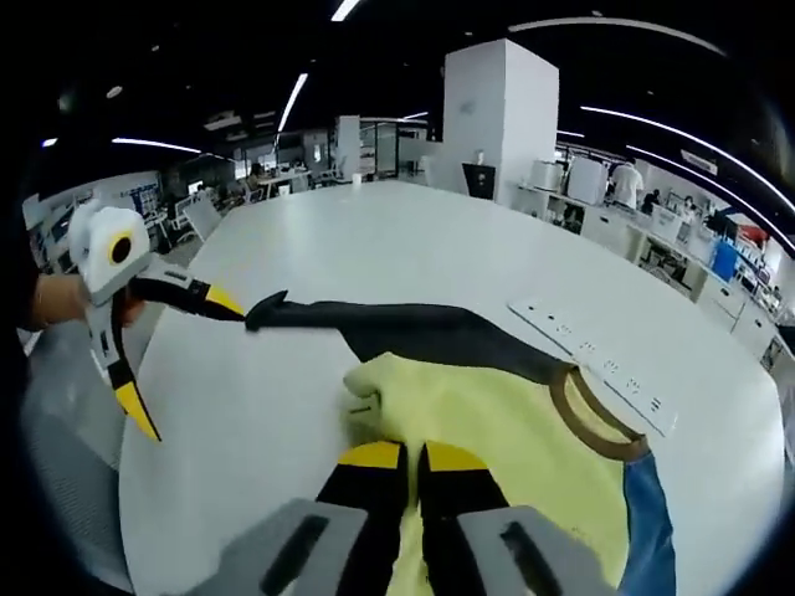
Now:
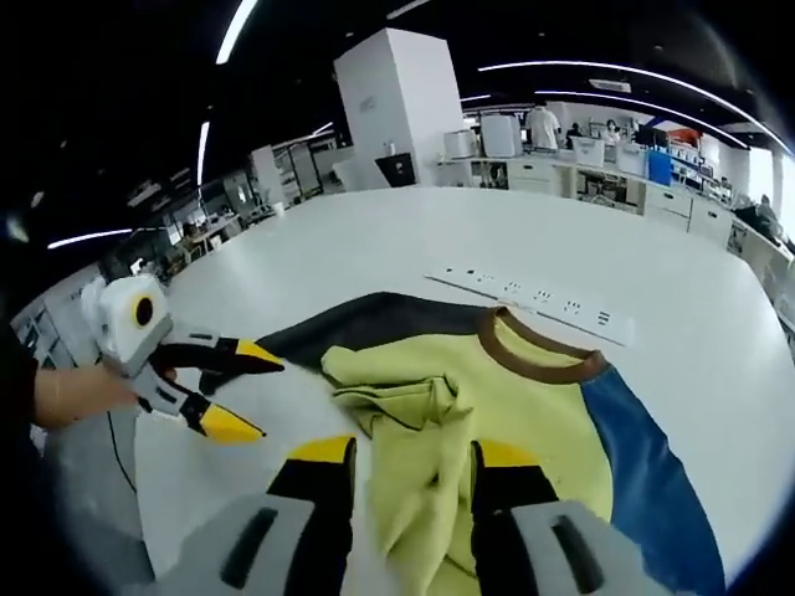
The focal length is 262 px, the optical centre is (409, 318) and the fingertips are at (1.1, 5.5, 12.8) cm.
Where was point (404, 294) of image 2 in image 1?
[489, 321]
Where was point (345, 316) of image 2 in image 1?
[411, 320]
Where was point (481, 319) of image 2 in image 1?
[555, 372]
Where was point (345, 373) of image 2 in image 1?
[397, 381]
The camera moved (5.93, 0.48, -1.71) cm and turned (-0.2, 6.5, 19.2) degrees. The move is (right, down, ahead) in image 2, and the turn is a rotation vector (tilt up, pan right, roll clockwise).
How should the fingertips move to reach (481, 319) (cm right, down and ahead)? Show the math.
Match in image 1: (555, 372)
Lens distortion: too large to triangulate
Depth: about 28.7 cm
Right of the camera: about 8.1 cm
Down from the camera: about 0.1 cm
From the fingertips = (right, down, depth) - fingertips = (8.1, 0.1, 28.7) - (1.1, 5.5, 12.8) = (7.0, -5.4, 15.9) cm
Would closing now pinch that exact spot? no
